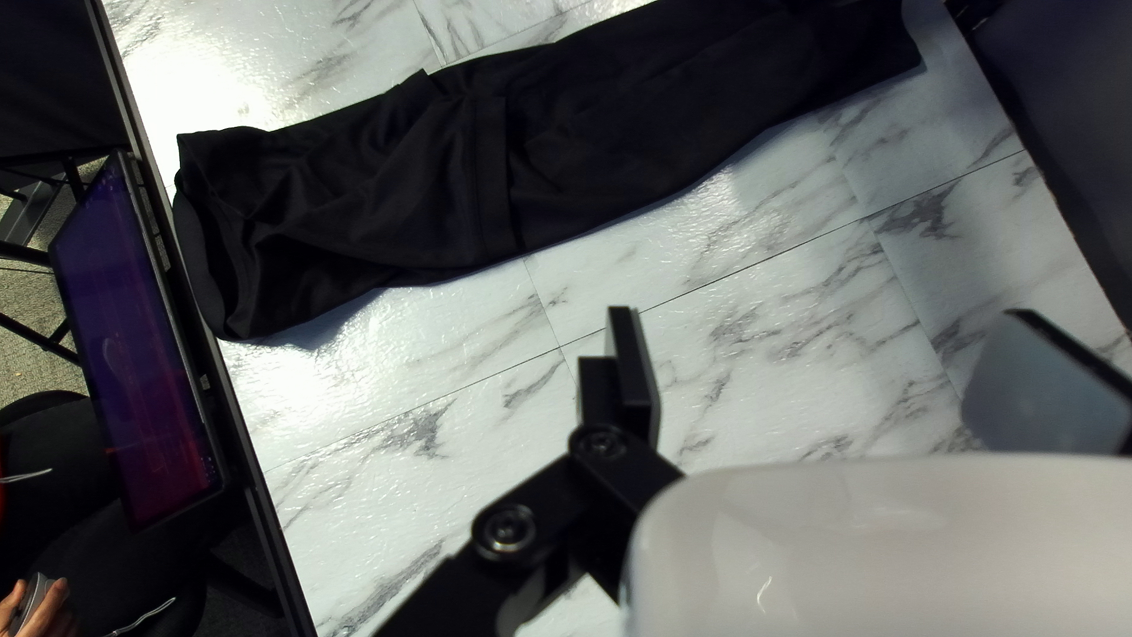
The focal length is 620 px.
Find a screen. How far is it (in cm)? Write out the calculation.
Pixel: (136, 354)
Opposite edges: (86, 196), (178, 511)
Size in the image = √((178 - 86)² + (511 - 196)²) = 328 px
Real size ≈ 35.2 cm
Depth = focal length × real size / size in the image = 620 × 35.2 / 328 = 66.5 cm
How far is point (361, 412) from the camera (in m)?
0.587
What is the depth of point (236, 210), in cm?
57.4
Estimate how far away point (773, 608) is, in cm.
6.4
